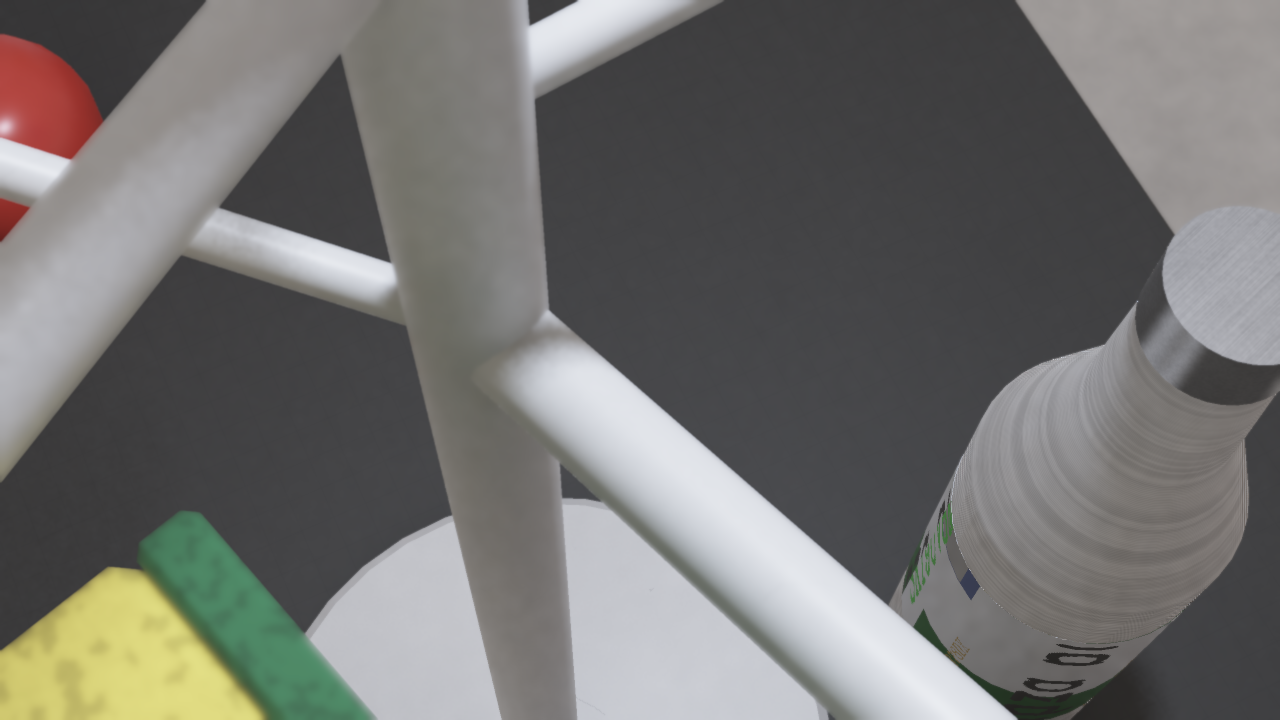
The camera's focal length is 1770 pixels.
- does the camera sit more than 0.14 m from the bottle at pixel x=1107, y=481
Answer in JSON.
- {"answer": true}
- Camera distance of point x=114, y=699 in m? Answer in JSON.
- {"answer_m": 0.133}
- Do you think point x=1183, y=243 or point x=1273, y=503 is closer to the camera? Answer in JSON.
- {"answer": "point x=1183, y=243"}
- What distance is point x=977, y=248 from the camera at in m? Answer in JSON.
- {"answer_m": 0.561}
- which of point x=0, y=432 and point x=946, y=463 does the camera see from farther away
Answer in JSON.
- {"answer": "point x=946, y=463"}
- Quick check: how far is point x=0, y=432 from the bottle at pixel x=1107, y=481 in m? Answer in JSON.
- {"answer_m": 0.263}
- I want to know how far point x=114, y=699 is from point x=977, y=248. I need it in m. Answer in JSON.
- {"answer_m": 0.456}
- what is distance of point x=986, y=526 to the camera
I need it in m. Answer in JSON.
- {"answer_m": 0.376}
